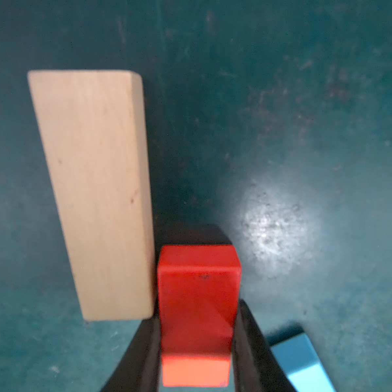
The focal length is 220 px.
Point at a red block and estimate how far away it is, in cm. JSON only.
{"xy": [198, 298], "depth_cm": 7.5}
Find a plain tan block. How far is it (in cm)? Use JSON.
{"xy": [96, 193], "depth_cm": 6.0}
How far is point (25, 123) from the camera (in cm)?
6.7
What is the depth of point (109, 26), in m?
0.06
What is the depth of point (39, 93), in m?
0.05
